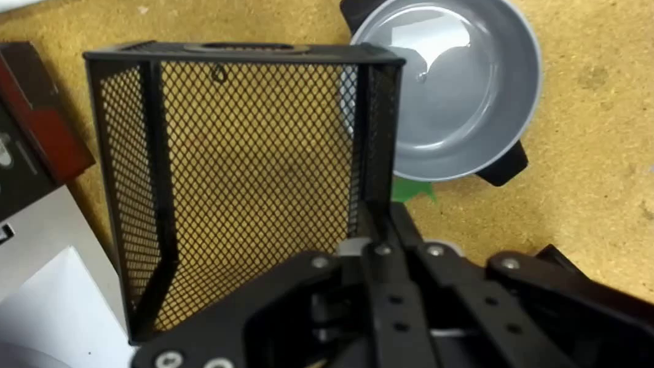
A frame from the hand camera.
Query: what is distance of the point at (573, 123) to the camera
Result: 34.7 centimeters
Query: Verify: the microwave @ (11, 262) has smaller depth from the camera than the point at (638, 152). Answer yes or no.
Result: yes
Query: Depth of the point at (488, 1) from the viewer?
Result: 27.8 centimeters
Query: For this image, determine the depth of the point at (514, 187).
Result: 36.4 centimeters
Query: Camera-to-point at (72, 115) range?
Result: 34.7 centimeters
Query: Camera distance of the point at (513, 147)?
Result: 29.9 centimeters
